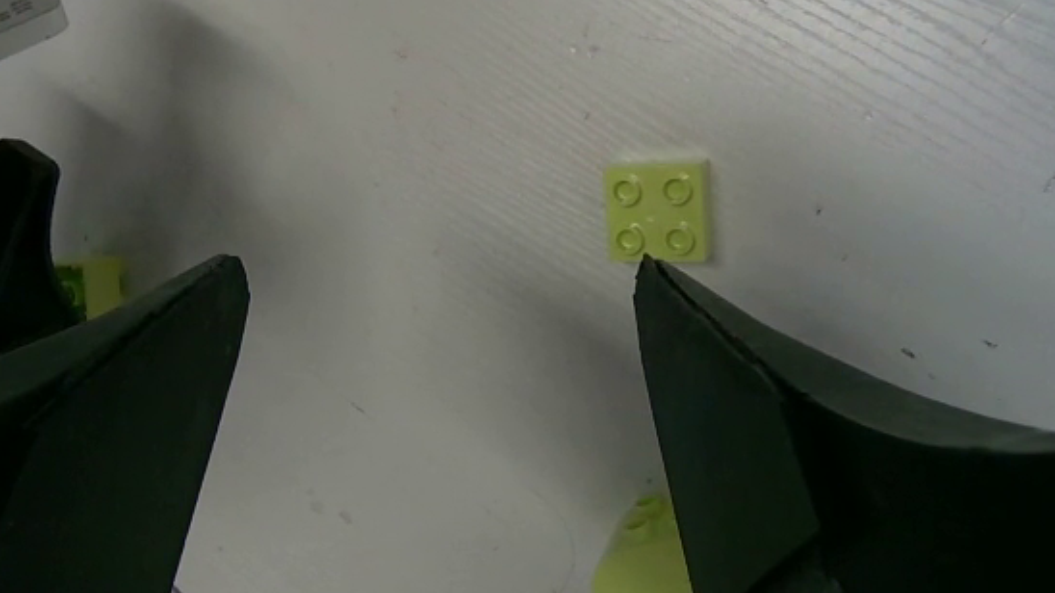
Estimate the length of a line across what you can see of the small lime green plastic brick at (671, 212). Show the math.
Real size ≈ 3.1 cm
Opposite edges: (609, 214), (707, 211)
Apparent size = √((707 − 609)² + (214 − 211)²) = 98 px
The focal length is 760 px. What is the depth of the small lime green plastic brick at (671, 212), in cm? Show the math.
Depth = focal length × real size ÷ apparent size = 760 × 3.1 ÷ 98 = 24.0 cm
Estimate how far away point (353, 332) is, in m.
0.319
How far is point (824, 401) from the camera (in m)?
0.080
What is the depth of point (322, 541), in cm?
34.0
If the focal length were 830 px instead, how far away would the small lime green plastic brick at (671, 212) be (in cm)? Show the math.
Depth = focal length × real size ÷ apparent size = 830 × 3.1 ÷ 98 = 26.3 cm
